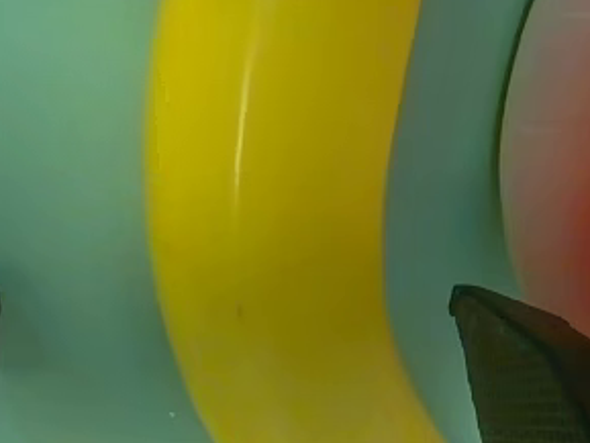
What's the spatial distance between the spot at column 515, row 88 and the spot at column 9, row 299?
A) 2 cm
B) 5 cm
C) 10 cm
C) 10 cm
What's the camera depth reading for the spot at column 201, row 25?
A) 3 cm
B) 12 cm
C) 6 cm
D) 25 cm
B) 12 cm
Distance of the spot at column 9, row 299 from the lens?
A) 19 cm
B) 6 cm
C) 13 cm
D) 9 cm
C) 13 cm
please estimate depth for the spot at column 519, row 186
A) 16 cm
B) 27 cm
A) 16 cm
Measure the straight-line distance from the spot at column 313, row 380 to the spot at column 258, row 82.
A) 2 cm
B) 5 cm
B) 5 cm
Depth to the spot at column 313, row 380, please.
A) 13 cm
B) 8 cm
A) 13 cm
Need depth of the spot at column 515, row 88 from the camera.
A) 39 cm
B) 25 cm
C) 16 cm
C) 16 cm
